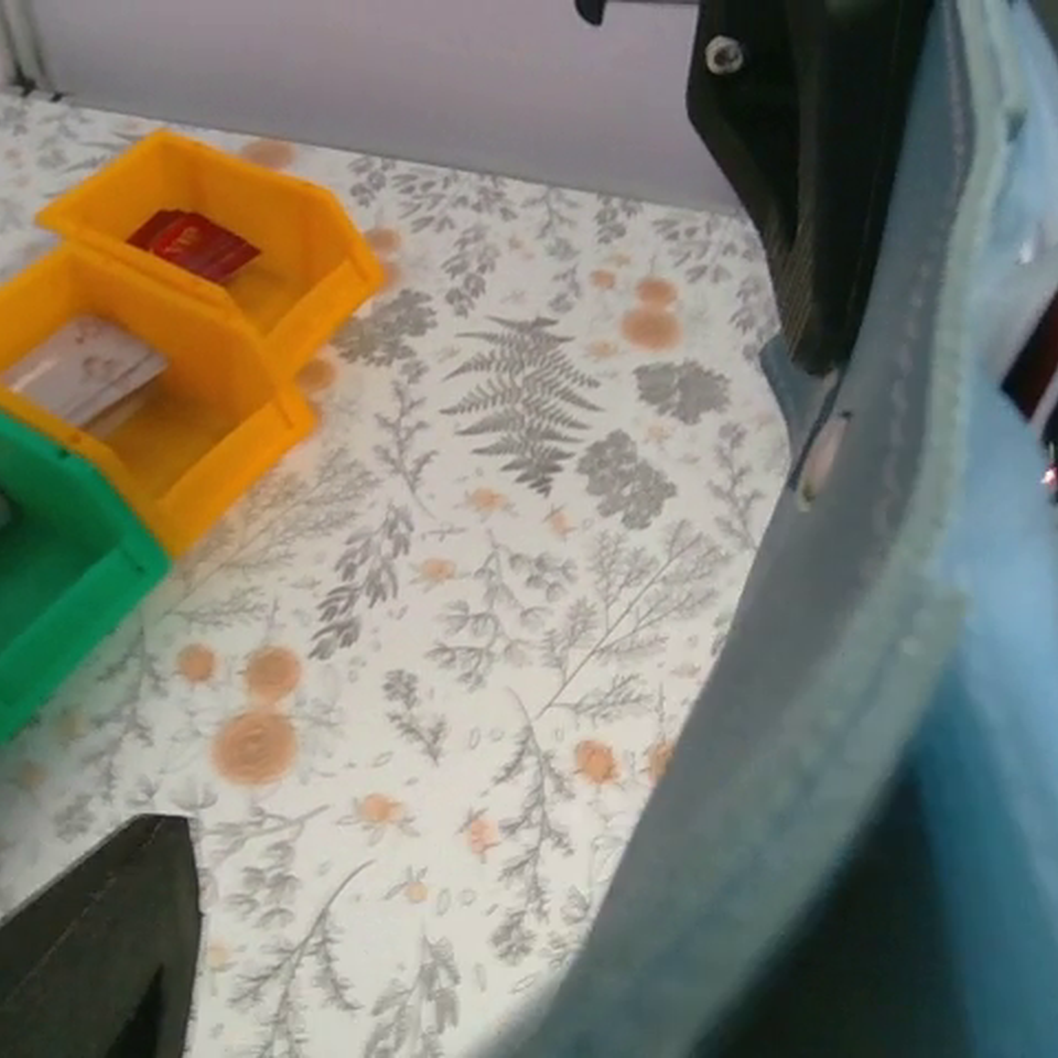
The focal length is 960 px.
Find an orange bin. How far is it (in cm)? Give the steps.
Position in the image: (221, 417)
Opposite edges: (8, 282), (259, 476)
Size in pixels = sqrt((259 - 8)**2 + (476 - 282)**2) = 317 px
Actual size ~ 18.4 cm
Distance = focal length * actual size / size in pixels = 960 * 18.4 / 317 = 55.7 cm
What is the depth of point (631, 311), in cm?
65.9
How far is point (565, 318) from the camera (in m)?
0.65
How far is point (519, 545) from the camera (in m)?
0.54
